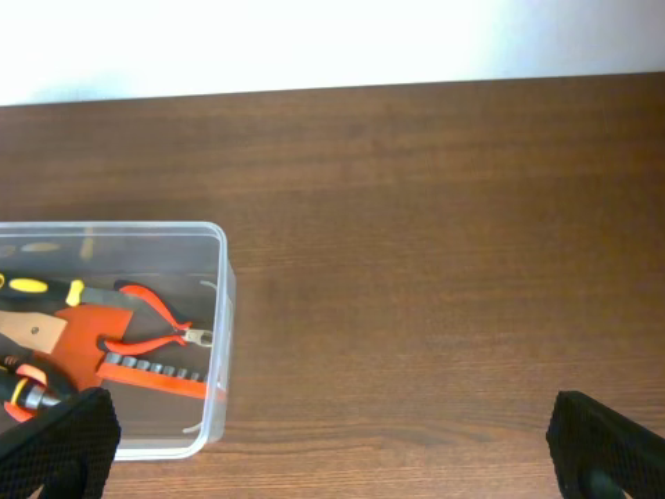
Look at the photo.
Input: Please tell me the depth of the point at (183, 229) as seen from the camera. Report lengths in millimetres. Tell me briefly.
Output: The depth of the point at (183, 229) is 385 millimetres.
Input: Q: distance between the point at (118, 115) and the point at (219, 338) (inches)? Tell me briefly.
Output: Straight-line distance, the point at (118, 115) to the point at (219, 338): 14.3 inches.
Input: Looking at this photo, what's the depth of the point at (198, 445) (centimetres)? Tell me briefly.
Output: Relative to the camera, the point at (198, 445) sits at a depth of 31.4 centimetres.
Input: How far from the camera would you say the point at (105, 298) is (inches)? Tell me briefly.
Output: The depth of the point at (105, 298) is 17.7 inches.
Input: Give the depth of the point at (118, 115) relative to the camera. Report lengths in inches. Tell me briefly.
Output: Looking through the camera, the point at (118, 115) is about 21.8 inches away.
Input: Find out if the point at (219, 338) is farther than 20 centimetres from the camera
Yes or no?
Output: Yes.
